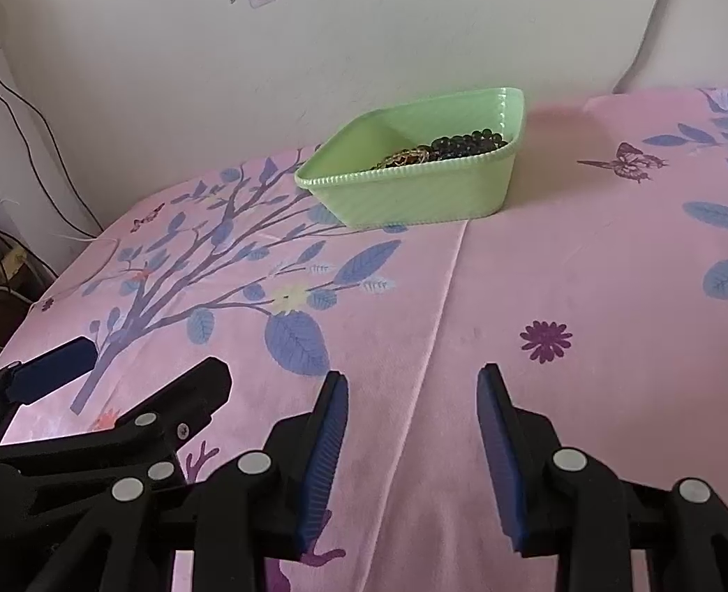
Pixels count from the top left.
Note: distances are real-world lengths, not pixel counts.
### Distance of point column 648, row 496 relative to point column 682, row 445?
94mm.

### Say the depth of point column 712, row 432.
124mm.

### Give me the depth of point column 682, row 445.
128mm.

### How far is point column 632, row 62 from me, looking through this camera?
322mm.

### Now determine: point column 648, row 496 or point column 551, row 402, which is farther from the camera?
Point column 551, row 402.

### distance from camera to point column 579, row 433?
154mm.

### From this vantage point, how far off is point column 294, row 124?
498mm.

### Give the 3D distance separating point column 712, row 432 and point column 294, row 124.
514mm.

